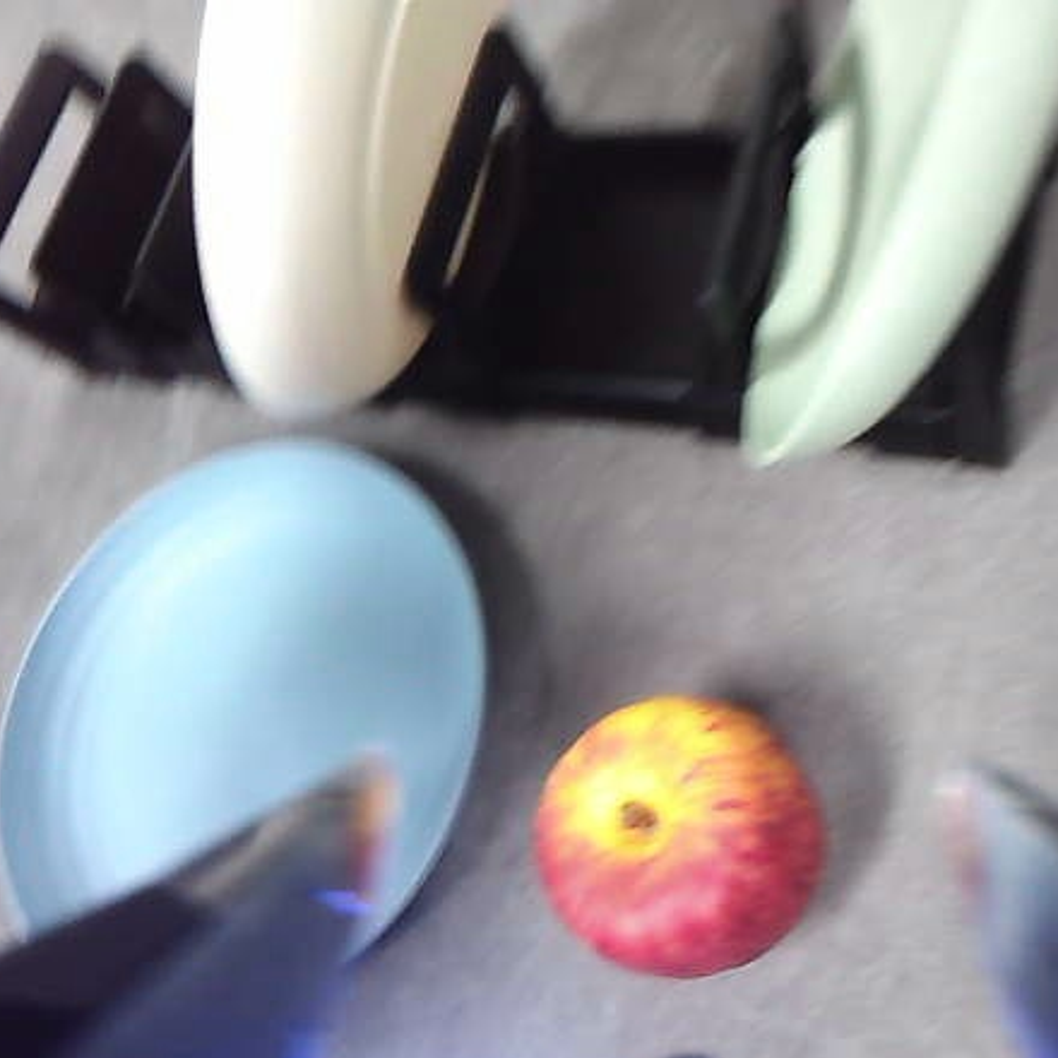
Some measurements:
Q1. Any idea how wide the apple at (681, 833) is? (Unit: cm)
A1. 7.1 centimetres

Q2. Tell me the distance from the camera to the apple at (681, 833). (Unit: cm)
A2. 25.6 centimetres

